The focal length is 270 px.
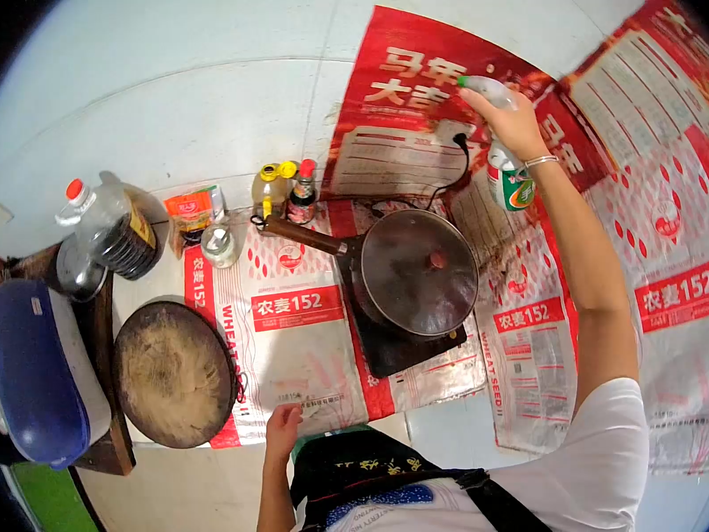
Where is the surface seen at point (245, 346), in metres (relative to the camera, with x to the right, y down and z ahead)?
(-0.259, 0.186, 0.592)

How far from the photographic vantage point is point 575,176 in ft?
1.248

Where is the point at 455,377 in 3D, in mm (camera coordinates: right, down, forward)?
(278, 307, 680)

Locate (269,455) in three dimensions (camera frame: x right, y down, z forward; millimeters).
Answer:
(-151, 320, 369)

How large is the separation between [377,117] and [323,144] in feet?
0.418

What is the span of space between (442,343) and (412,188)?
0.450 metres

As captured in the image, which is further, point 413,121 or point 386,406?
point 386,406

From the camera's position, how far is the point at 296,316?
0.644 meters

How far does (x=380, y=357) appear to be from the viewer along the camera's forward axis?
613mm

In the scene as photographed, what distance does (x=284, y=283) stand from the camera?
0.663m

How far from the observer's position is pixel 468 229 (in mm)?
740

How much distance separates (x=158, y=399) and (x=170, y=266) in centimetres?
34.1

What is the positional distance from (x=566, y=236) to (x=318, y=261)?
1.867 ft

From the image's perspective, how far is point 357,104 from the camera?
0.443 m

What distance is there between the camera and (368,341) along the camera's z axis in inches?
23.65

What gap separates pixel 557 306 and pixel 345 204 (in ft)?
1.994

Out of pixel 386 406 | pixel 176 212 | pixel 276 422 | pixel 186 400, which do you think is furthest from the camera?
pixel 386 406

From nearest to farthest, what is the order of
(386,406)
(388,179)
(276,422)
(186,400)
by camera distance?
(276,422) < (186,400) < (386,406) < (388,179)

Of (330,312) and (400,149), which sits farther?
(330,312)

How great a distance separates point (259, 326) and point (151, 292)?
1.066 ft

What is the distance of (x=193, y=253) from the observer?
62.8cm

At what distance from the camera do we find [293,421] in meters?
0.436

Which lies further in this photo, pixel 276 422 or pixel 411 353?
pixel 411 353
